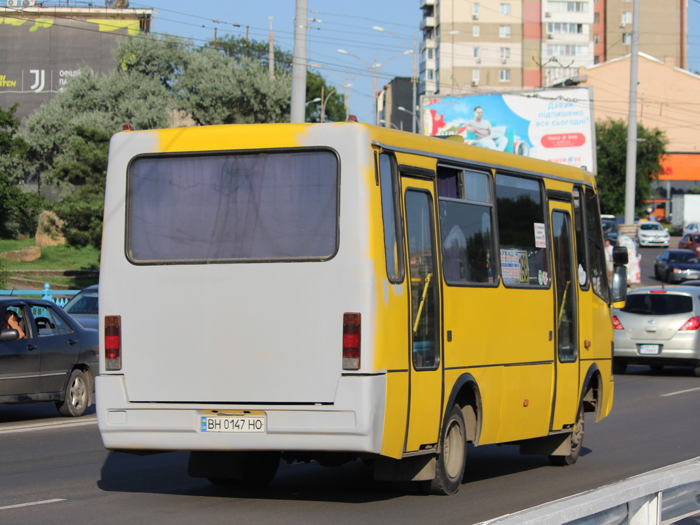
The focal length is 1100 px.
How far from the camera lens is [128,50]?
55613 millimetres

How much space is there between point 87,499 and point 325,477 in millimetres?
2259

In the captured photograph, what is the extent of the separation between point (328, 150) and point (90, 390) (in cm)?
905

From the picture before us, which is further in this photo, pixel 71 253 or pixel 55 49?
pixel 55 49

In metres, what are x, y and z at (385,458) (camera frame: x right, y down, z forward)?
(0.26, 1.43, 7.99)

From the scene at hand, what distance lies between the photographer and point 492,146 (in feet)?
160

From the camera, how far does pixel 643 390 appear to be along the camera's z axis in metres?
19.2

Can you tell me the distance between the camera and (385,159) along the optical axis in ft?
25.5

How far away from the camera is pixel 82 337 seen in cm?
1527

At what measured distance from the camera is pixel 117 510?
7888mm

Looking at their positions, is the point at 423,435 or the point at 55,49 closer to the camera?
the point at 423,435

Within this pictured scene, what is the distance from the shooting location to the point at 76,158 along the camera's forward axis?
4643 centimetres

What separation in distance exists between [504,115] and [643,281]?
12.1 meters

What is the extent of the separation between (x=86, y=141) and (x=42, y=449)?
3681 cm

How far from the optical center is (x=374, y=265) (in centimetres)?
739

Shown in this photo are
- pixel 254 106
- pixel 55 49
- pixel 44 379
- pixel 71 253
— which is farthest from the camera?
pixel 55 49

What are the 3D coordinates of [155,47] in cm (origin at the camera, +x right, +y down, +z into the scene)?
(-986, -1091, 5582)

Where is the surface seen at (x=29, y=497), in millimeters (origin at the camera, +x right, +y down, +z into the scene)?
(-2454, 1803, 8439)

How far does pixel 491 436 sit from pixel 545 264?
1918 millimetres

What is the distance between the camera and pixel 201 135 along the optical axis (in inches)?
315

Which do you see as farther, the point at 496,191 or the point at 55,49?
the point at 55,49

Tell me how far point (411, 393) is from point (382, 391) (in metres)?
0.41

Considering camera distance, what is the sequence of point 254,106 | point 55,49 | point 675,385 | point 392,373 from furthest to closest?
point 55,49
point 254,106
point 675,385
point 392,373
